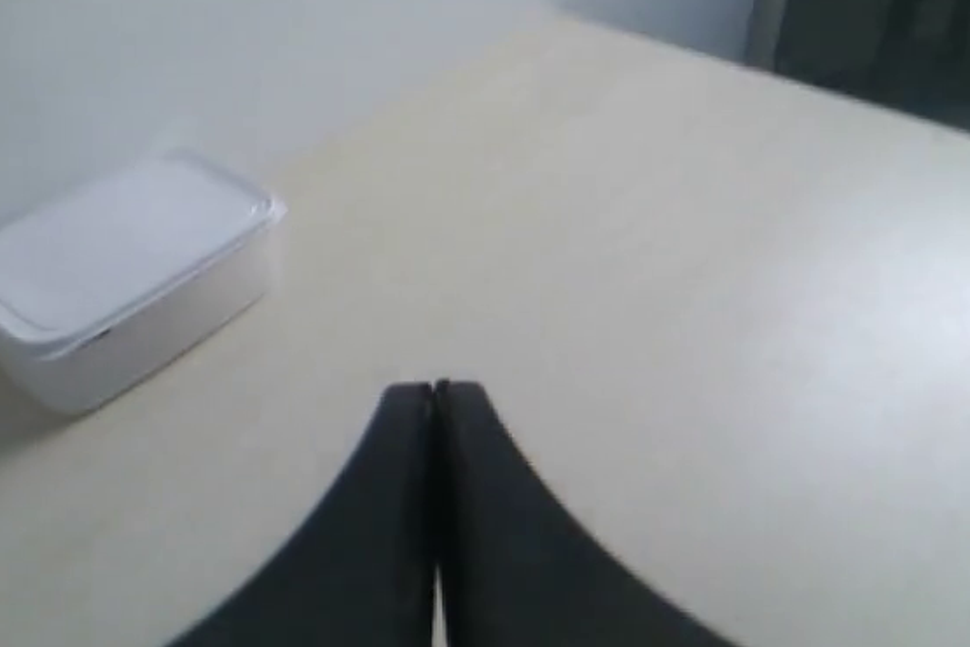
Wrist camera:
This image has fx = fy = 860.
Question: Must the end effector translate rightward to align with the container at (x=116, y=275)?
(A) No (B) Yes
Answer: (A) No

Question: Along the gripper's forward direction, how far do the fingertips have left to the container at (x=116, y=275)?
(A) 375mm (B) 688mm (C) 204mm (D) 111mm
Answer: (A) 375mm

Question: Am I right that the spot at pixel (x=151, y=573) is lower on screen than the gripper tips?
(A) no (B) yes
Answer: (B) yes

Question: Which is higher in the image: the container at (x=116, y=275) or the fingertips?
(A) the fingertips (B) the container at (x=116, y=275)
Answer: (B) the container at (x=116, y=275)

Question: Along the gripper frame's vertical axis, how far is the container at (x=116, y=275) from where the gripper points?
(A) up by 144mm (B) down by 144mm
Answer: (B) down by 144mm

